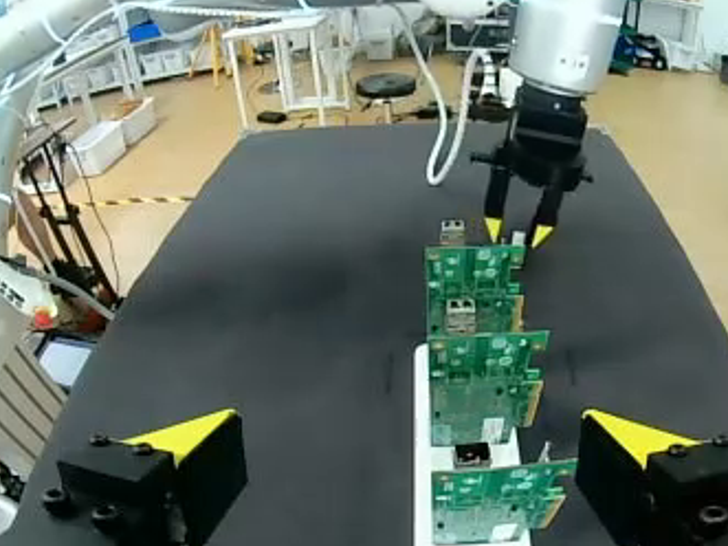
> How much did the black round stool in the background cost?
Can't tell from the photo.
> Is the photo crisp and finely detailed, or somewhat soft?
The photo is somewhat soft, with fine details looking blurry.
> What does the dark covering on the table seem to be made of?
It seems to be made of fabric.
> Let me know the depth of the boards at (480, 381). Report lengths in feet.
Approx. 0.8 feet
